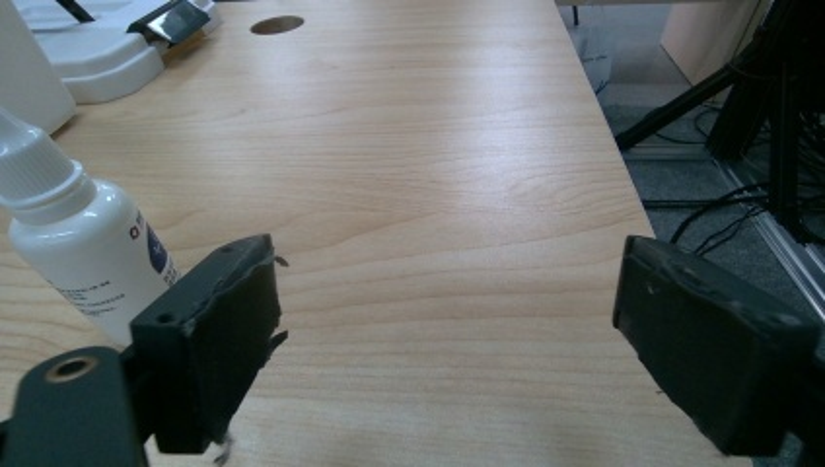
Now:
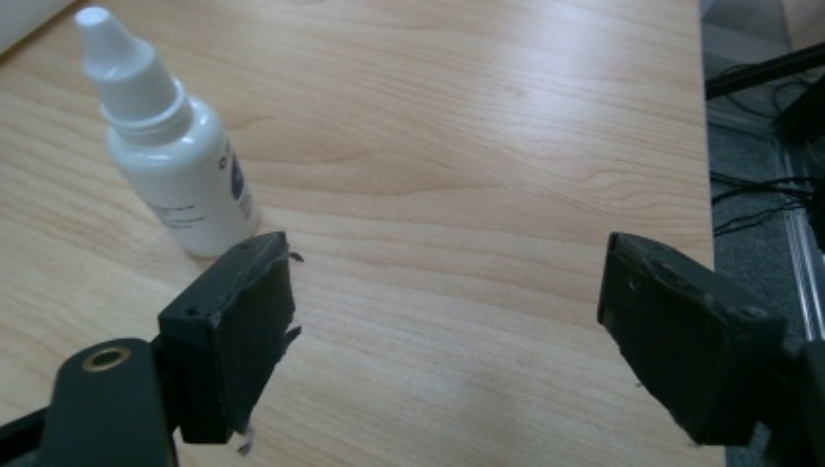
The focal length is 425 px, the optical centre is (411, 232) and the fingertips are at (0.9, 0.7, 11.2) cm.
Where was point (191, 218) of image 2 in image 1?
[110, 298]
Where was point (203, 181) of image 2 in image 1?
[114, 253]
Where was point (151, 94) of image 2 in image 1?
[42, 168]
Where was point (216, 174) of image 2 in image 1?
[129, 244]
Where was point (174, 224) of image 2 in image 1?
[93, 310]
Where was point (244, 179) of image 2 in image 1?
[167, 254]
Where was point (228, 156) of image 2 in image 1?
[141, 227]
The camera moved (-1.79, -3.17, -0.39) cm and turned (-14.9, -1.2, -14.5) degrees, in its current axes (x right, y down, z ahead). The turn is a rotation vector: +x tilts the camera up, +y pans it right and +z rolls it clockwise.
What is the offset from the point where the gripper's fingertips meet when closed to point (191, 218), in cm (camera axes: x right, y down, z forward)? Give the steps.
Same point in image 1: (110, 298)
Lens distortion: small
With the camera's turn undone = (110, 298) rotated by (14.9, 1.2, 14.5) degrees = (125, 111)
Shift in y = 111 - 218 = -107 px
Pixels from centre = 111 - 232 = -121 px
Depth = (focal length * move down - pixels from centre * move ahead) / shift = (425 * (-3.17) - (-121) * (-0.39)) / (-107) = (-1347.25 - 47.19) / (-107) = -1394.44 / (-107) = 13.0 cm
Right of the camera = (x - centre x) * depth / focal length = (191 - 411) * 13.0 / 425 = -6.7 cm
Down from the camera = (y - centre y) * depth / focal length = (218 - 232) * 13.0 / 425 = -0.4 cm
From the fingertips = (right, down, depth) - fingertips = (-6.7, -0.4, 13.0) - (0.9, 0.7, 11.2) = (-7.6, -1.1, 1.8) cm
Would the fingertips close on that exact spot? no
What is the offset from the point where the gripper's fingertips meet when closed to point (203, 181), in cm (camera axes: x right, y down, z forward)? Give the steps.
Same point in image 1: (114, 253)
Lens distortion: small
With the camera's turn undone = (114, 253) rotated by (14.9, 1.2, 14.5) degrees = (133, 65)
Shift in y = 65 - 181 = -116 px
Pixels from centre = 65 - 232 = -167 px
Depth = (focal length * move down - pixels from centre * move ahead) / shift = (425 * (-3.17) - (-167) * (-0.39)) / (-116) = (-1347.25 - 65.13) / (-116) = -1412.38 / (-116) = 12.2 cm
Right of the camera = (x - centre x) * depth / focal length = (203 - 411) * 12.2 / 425 = -6.0 cm
Down from the camera = (y - centre y) * depth / focal length = (181 - 232) * 12.2 / 425 = -1.5 cm
From the fingertips = (right, down, depth) - fingertips = (-6.0, -1.5, 12.2) - (0.9, 0.7, 11.2) = (-6.9, -2.2, 1.0) cm
Would the fingertips close on that exact spot? no
